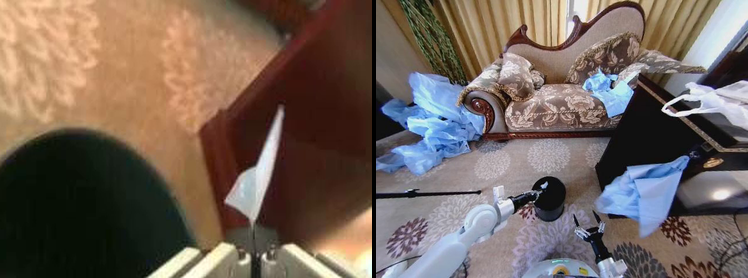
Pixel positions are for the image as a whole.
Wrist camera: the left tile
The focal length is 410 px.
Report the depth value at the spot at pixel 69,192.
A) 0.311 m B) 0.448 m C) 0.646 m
B
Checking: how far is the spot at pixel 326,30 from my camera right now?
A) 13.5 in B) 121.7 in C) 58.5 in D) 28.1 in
D
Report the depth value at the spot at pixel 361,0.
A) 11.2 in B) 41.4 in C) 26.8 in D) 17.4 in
C
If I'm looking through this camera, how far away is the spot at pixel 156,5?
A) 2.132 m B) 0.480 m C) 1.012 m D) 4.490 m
C
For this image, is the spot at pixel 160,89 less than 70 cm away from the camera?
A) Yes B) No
B
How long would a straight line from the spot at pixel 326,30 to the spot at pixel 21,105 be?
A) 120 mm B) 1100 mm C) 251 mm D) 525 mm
D
